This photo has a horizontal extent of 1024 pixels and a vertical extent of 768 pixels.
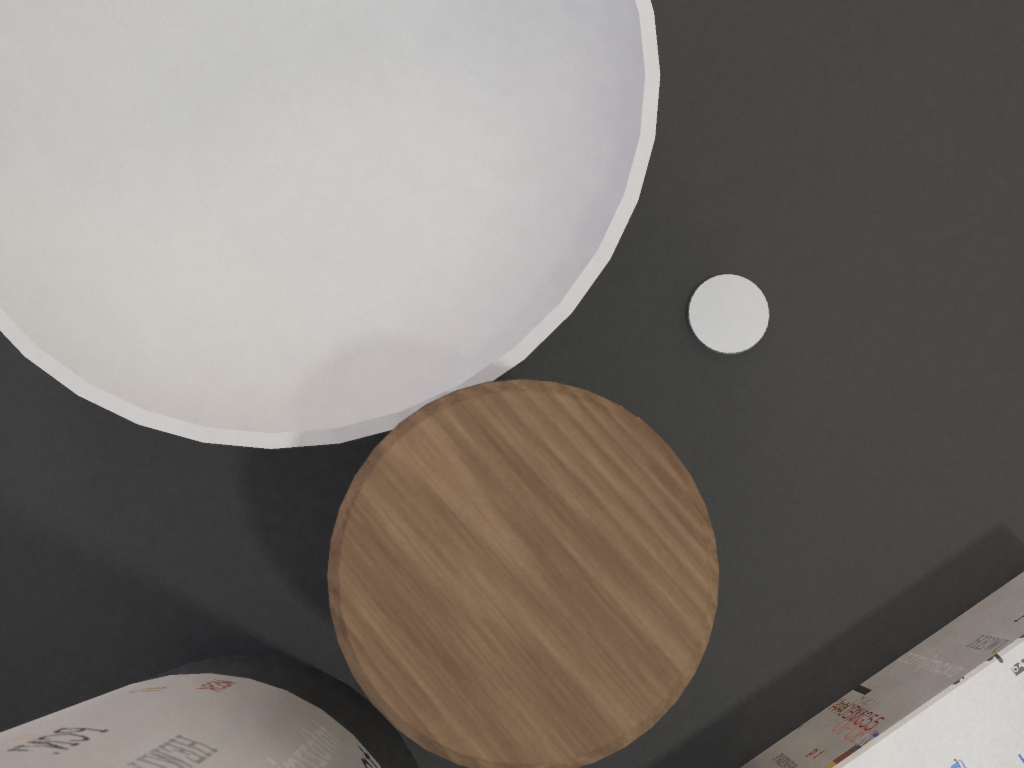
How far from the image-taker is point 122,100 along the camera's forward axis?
11.16 inches

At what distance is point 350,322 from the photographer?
278mm

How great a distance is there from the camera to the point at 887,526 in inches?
10.99

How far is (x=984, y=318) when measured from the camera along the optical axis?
0.285 meters

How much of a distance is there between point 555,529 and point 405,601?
0.025m

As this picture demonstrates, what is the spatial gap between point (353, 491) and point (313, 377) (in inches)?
3.29

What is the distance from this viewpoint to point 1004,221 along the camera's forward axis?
288 millimetres

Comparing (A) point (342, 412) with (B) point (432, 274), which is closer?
(A) point (342, 412)

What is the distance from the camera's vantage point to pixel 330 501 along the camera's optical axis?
0.280 metres

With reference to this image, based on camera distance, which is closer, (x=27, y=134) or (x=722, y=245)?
(x=27, y=134)

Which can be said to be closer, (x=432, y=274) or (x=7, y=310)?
(x=7, y=310)

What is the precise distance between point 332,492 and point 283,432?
4.9 centimetres

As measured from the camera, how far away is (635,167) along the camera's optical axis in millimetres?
241

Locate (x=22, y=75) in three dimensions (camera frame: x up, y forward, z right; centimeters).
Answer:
(6.8, 26.7, -10.7)

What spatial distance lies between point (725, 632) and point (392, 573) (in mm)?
119

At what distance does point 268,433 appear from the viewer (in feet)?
0.768

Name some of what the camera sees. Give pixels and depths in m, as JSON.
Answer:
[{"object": "coin", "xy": [728, 314], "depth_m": 0.284}]

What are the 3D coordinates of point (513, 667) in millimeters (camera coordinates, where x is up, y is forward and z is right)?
(-42, 180, 0)
